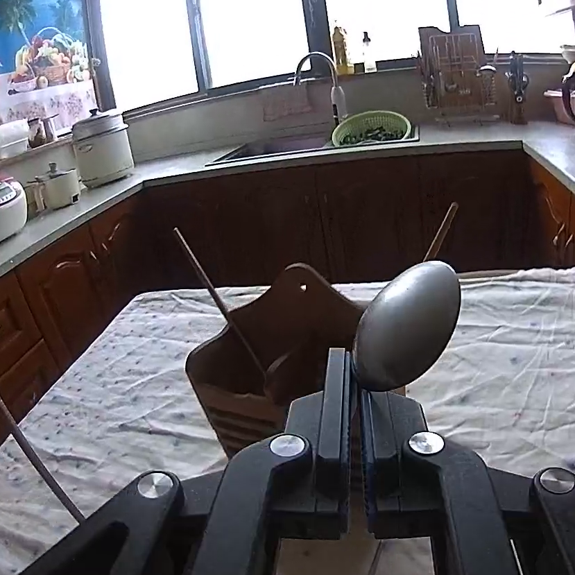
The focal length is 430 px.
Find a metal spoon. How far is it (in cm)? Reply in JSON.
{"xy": [406, 326], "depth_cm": 9.9}
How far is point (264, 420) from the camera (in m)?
0.286
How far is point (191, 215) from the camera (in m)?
1.589
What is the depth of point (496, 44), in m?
1.828
